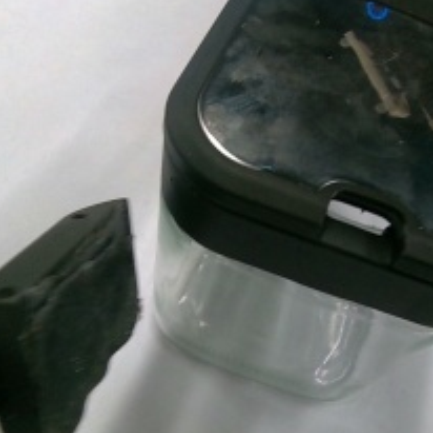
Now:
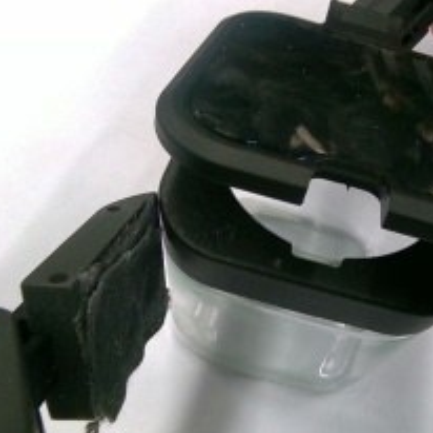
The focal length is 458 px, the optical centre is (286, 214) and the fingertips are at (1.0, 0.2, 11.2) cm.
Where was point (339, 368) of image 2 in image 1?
[338, 375]
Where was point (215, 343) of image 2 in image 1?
[200, 336]
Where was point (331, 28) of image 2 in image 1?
out of view
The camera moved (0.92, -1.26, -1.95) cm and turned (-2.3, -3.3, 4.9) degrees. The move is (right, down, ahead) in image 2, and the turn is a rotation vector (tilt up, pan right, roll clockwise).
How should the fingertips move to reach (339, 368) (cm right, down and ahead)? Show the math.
Match in image 1: (338, 375)
Lens distortion: small
With the camera's turn undone = (338, 375) rotated by (2.3, 3.3, -4.9) degrees = (377, 350)
Disparity in x = 377 - 339 = 38 px
Pixels from centre = 377 - 286 = 91 px
Depth = (focal length × move right - pixels from centre × move ahead) / disparity = (458 × 0.92 - 91 × (-1.95)) / 38 = (421.36 - (-177.45)) / 38 = 598.81 / 38 = 15.8 cm
Right of the camera = (x - centre x) × depth / focal length = (339 - 286) × 15.8 / 458 = 1.8 cm
Down from the camera = (y - centre y) × depth / focal length = (368 - 214) × 15.8 / 458 = 5.3 cm
From the fingertips = (right, down, depth) - fingertips = (1.8, 5.3, 15.8) - (1.0, 0.2, 11.2) = (0.8, 5.1, 4.6) cm
Is that point where the fingertips would close? no
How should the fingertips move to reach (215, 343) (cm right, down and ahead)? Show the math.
Match in image 1: (200, 336)
Lens distortion: small
With the camera's turn undone = (200, 336) rotated by (2.3, 3.3, -4.9) degrees = (237, 321)
Disparity in x = 237 - 215 = 22 px
Pixels from centre = 237 - 286 = -49 px
Depth = (focal length × move right - pixels from centre × move ahead) / disparity = (458 × 0.92 - (-49) × (-1.95)) / 22 = (421.36 - 95.55) / 22 = 325.81 / 22 = 14.8 cm
Right of the camera = (x - centre x) × depth / focal length = (215 - 286) × 14.8 / 458 = -2.3 cm
Down from the camera = (y - centre y) × depth / focal length = (343 - 214) × 14.8 / 458 = 4.2 cm
From the fingertips = (right, down, depth) - fingertips = (-2.3, 4.2, 14.8) - (1.0, 0.2, 11.2) = (-3.3, 4.0, 3.6) cm
Is that point where the fingertips would close? no
